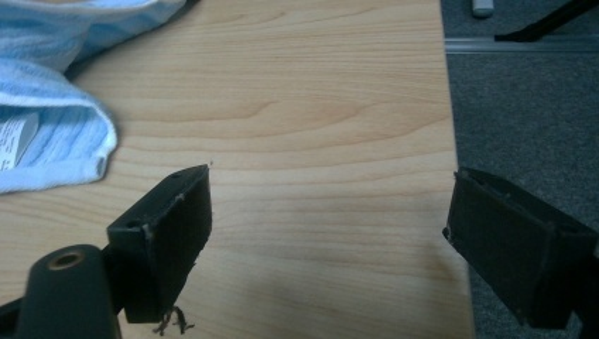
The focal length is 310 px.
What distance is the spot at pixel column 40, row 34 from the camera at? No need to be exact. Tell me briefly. Looks like 19 centimetres.
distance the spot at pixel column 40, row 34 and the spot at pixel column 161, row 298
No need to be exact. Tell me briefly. Roughly 22 centimetres in a straight line.
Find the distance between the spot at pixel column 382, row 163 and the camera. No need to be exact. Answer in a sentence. The camera is 14 centimetres from the spot at pixel column 382, row 163.
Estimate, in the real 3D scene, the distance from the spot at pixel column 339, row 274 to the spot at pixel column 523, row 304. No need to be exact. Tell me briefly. approx 6 centimetres
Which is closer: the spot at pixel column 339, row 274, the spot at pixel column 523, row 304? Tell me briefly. The spot at pixel column 523, row 304, it seems.
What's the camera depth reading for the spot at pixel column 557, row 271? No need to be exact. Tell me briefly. Estimated at 6 centimetres.
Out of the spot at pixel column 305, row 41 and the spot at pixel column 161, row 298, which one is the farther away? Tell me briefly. Probably the spot at pixel column 305, row 41.
